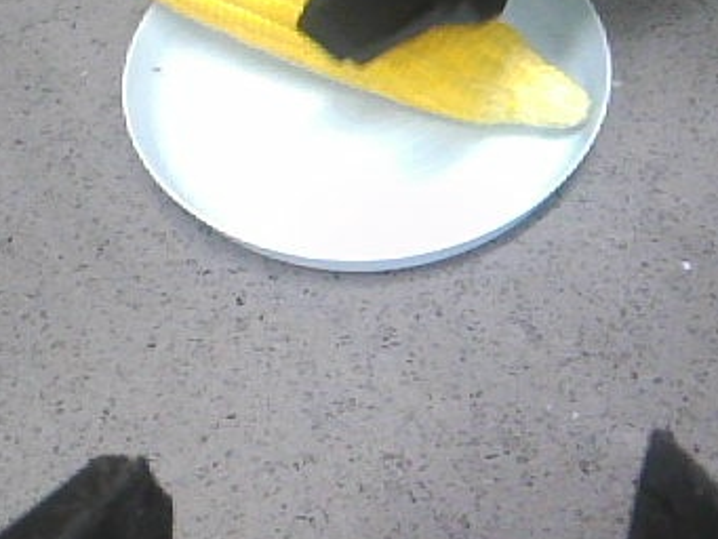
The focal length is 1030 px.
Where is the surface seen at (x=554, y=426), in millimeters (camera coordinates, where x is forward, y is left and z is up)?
(323, -62, -50)

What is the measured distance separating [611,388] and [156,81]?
0.210m

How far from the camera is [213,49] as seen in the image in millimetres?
424

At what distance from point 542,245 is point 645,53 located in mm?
106

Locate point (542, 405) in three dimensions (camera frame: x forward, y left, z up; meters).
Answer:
(0.328, -0.059, -0.044)

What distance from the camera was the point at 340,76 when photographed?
0.388m

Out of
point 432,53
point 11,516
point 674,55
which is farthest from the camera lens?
point 674,55

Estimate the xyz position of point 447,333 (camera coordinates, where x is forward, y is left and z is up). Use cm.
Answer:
(34.5, -3.0, -2.2)

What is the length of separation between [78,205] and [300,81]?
0.322 ft

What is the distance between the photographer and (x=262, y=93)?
0.409 metres

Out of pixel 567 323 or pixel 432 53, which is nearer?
pixel 567 323

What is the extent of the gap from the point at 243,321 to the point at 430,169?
0.090 metres

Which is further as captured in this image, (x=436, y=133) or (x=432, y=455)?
(x=436, y=133)

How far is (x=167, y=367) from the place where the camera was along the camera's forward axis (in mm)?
346

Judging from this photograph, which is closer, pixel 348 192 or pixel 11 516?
pixel 11 516

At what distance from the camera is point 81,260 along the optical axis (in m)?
0.374

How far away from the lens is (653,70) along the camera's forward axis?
0.409 m

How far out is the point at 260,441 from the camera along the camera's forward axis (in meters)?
0.328

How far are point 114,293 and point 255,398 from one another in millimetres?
68

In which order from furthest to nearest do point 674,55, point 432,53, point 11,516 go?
point 674,55 > point 432,53 > point 11,516

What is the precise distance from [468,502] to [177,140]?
176mm

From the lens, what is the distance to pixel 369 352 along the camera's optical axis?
34.3 centimetres

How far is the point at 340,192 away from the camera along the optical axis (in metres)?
0.378
